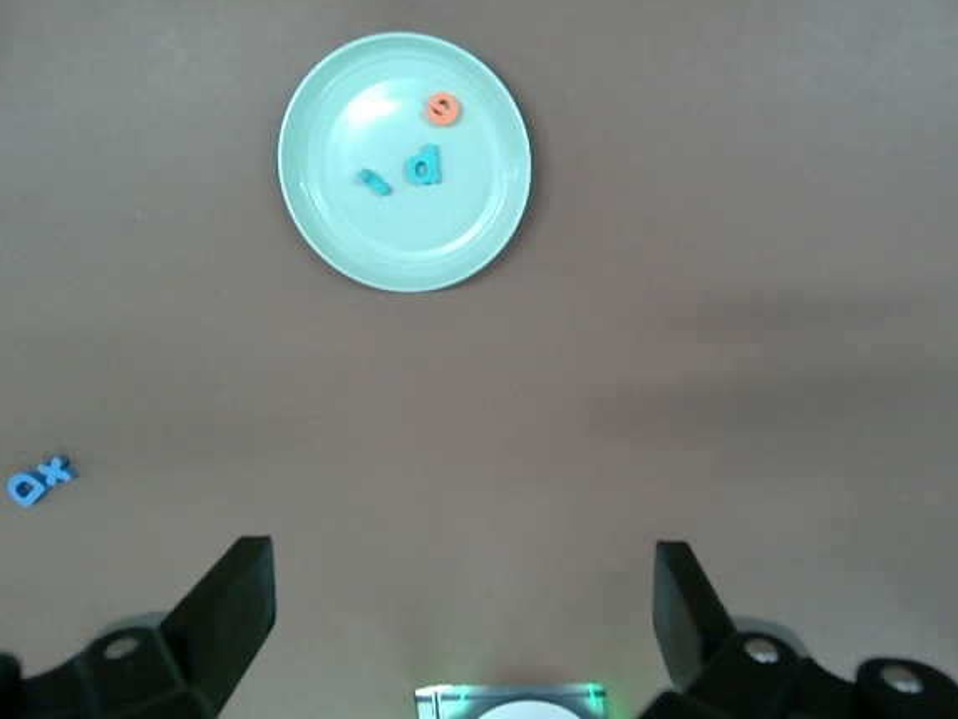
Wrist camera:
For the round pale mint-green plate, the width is 19.7 cm.
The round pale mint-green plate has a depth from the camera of 54.2 cm.
